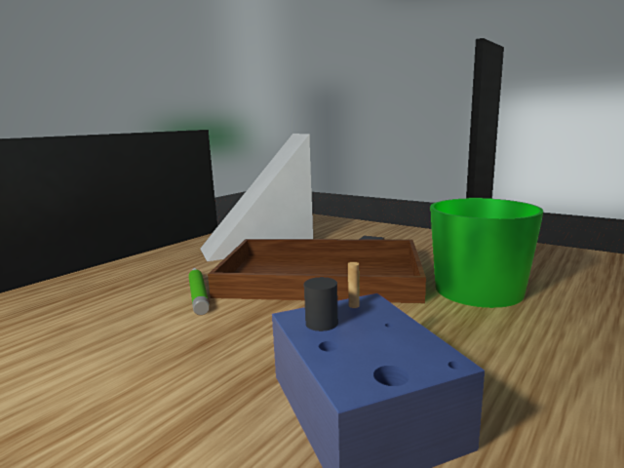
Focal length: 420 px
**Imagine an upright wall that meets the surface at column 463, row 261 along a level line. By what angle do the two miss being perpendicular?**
84°

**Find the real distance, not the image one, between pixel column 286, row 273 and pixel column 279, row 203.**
5 in

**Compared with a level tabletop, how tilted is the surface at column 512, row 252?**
85°

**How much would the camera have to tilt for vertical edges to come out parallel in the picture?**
15°

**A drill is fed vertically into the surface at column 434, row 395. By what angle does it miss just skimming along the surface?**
0°

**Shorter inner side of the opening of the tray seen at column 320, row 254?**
5 in

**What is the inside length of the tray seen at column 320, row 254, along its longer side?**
8 in

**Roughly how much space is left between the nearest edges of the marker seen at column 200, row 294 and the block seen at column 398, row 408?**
5 in

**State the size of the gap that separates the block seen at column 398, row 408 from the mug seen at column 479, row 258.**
4 in

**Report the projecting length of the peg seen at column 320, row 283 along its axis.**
1 in

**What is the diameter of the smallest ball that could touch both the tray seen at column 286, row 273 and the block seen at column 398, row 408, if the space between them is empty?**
3 in

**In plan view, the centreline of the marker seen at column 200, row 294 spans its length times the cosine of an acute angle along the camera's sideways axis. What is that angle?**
72°

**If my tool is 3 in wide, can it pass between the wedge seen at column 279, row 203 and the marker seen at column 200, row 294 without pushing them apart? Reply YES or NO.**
NO

